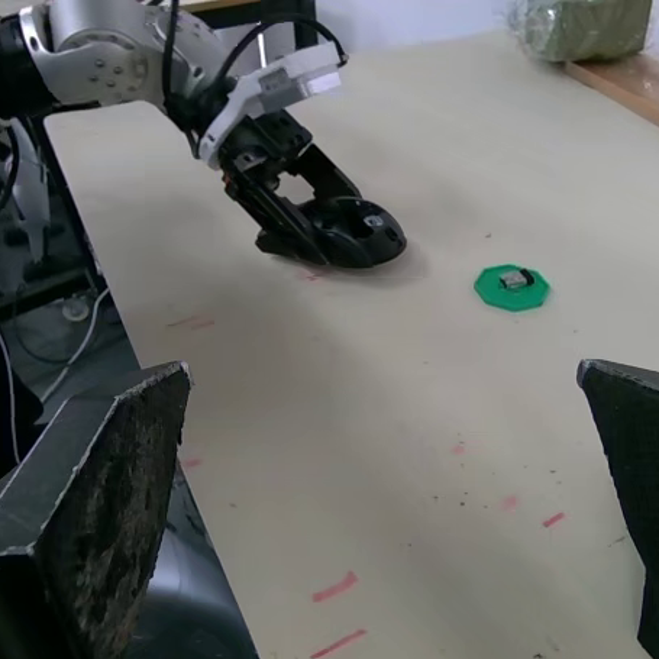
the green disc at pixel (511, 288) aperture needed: 4.5 centimeters
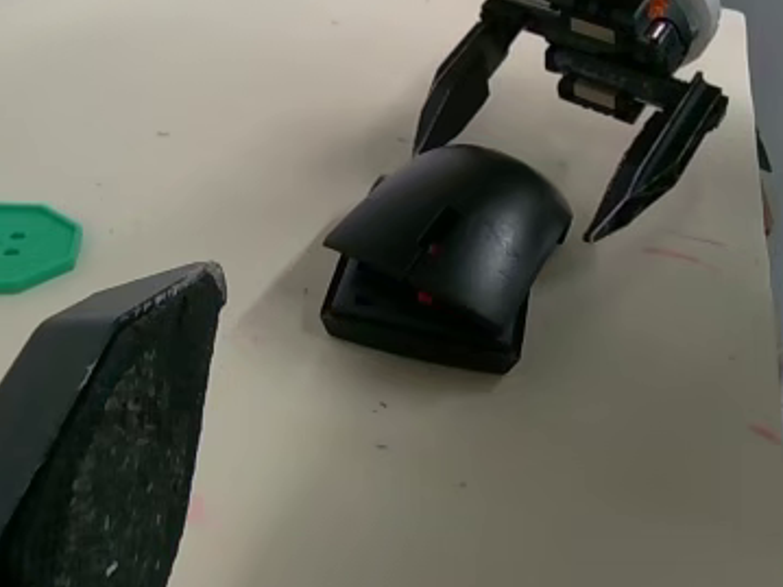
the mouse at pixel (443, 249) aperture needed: 6.0 centimeters
